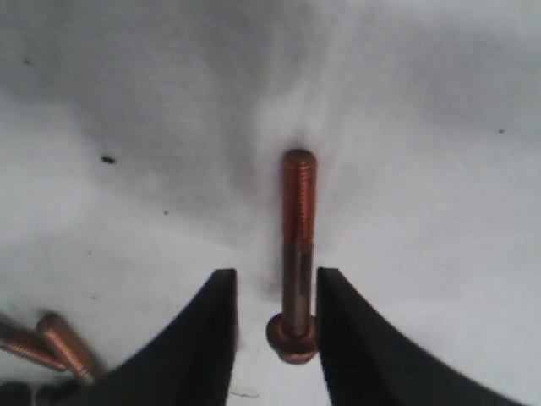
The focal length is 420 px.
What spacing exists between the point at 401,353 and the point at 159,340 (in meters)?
0.045

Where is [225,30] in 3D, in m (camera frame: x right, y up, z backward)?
(-0.012, 0.040, -0.107)

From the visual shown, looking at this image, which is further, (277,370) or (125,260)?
(277,370)

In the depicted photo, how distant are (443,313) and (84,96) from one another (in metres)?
0.145

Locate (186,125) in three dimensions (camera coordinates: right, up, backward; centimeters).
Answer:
(-2.5, 1.8, -12.4)

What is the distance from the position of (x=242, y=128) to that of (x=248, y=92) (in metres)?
0.011

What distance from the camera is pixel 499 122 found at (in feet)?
0.377

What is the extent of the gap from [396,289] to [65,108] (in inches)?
4.98

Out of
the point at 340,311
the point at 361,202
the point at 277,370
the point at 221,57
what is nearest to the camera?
the point at 340,311

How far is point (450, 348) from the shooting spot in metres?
0.169

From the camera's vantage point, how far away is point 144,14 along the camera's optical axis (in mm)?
107

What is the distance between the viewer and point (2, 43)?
0.115 metres

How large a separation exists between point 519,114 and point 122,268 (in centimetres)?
14.2

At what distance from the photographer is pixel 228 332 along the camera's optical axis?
101mm

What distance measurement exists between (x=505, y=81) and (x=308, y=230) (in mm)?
68

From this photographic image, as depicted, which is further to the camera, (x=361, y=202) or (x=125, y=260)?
(x=125, y=260)

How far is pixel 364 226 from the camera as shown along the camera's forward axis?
139mm

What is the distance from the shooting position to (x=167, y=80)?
117 millimetres

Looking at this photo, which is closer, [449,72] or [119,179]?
[449,72]

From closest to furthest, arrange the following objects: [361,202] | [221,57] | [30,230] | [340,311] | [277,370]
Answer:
[340,311], [221,57], [361,202], [30,230], [277,370]

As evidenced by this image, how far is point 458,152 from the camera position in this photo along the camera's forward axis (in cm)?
12.1

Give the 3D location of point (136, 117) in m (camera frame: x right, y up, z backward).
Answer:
(-0.040, 0.020, -0.124)

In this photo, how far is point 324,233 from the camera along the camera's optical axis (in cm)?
14.2
